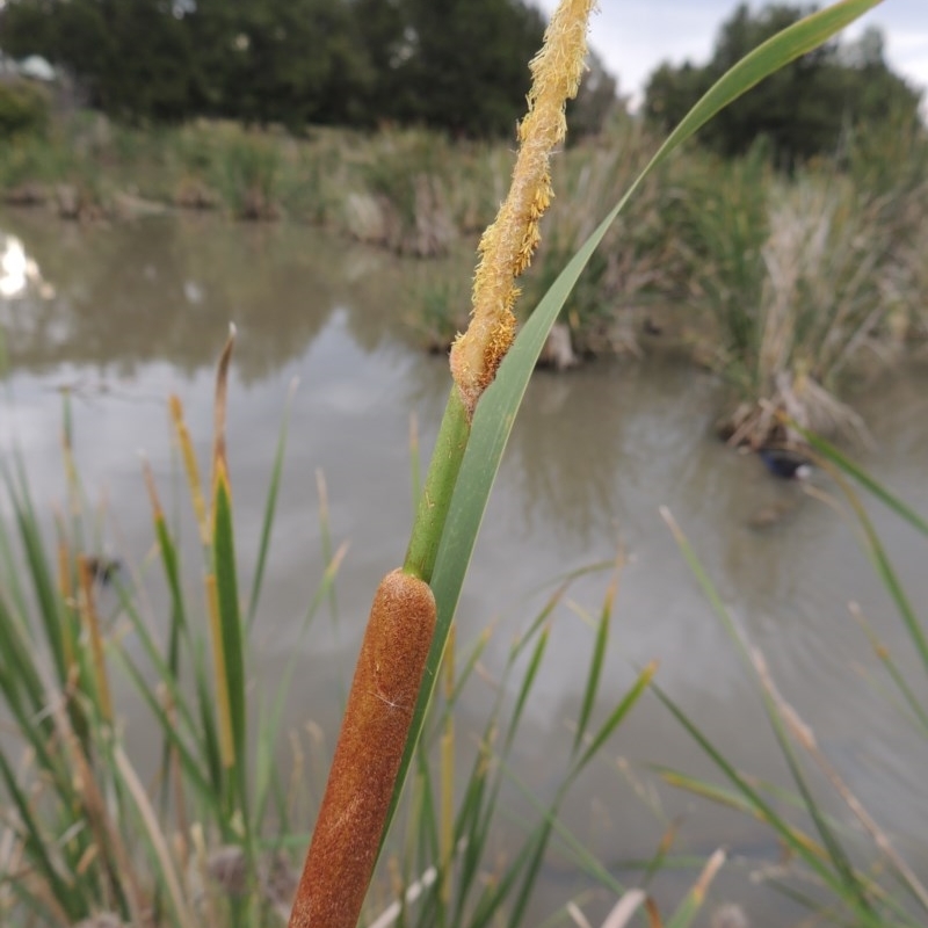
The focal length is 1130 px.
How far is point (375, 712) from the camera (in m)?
0.505
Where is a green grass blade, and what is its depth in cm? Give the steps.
Pixel: (230, 630)
Edge pixels: (223, 473), (244, 821)
Size in the image = sqrt((244 - 223)^2 + (821 - 473)^2) = 349 px
True size ≈ 27.0 cm
Depth = focal length * true size / size in the image = 1130 * 27.0 / 349 = 87.4 cm
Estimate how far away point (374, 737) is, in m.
0.507
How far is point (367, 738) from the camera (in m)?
0.507
